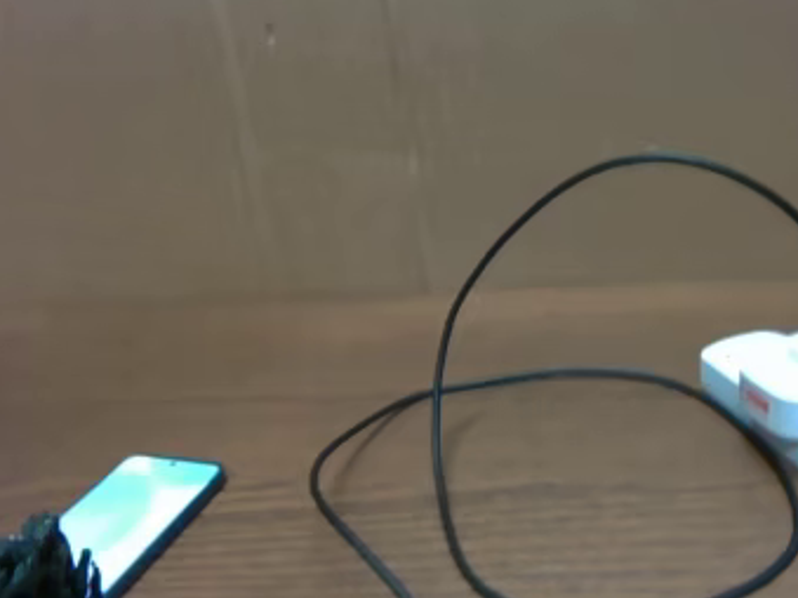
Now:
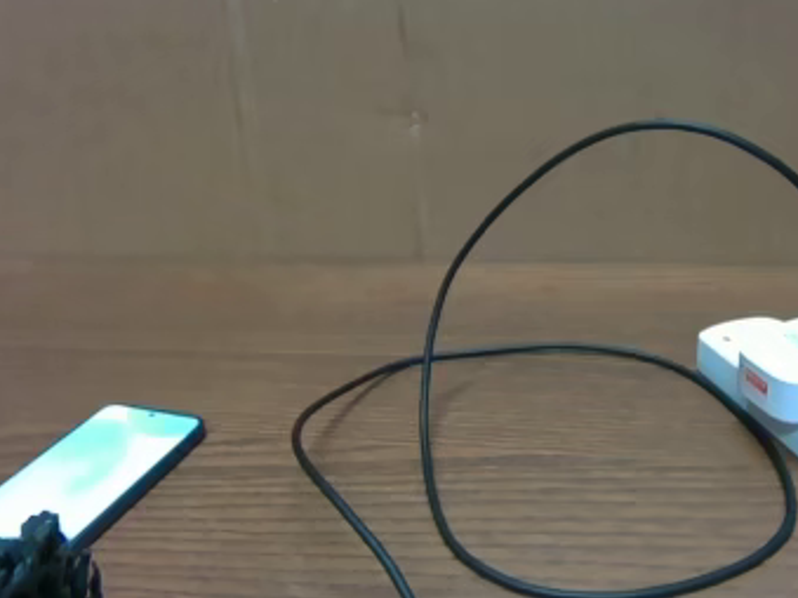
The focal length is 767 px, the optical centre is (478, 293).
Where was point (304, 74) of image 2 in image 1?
[302, 119]
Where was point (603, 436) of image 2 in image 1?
[612, 462]
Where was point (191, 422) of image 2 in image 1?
[212, 469]
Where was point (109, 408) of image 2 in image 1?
[131, 459]
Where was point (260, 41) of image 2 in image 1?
[257, 90]
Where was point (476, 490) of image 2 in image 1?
[491, 523]
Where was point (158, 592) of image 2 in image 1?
out of view
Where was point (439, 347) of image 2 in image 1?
[447, 380]
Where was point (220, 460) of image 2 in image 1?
[241, 506]
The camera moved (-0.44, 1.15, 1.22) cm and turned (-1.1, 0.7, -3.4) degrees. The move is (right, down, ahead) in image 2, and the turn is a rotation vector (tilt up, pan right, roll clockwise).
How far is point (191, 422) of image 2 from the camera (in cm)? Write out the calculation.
Same point in image 1: (212, 469)
Lens distortion: small
Without the rotation = (212, 469) rotated by (1.1, -0.7, 3.4) degrees = (193, 438)
Parallax in y = 438 - 422 = 16 px
Pixels from centre = 438 - 293 = 145 px
Depth = (focal length * move down - pixels from centre * move ahead) / parallax = (767 * 1.15 - 145 * 1.22) / 16 = (882.05 - 176.9) / 16 = 705.15 / 16 = 44.1 cm
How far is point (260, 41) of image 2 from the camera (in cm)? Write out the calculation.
Same point in image 1: (257, 90)
Lens distortion: small
Without the rotation = (257, 90) rotated by (1.1, -0.7, 3.4) degrees = (259, 60)
Parallax in y = 60 - 41 = 19 px
Pixels from centre = 60 - 293 = -233 px
Depth = (focal length * move down - pixels from centre * move ahead) / parallax = (767 * 1.15 - (-233) * 1.22) / 19 = (882.05 - (-284.26)) / 19 = 1166.31 / 19 = 61.4 cm
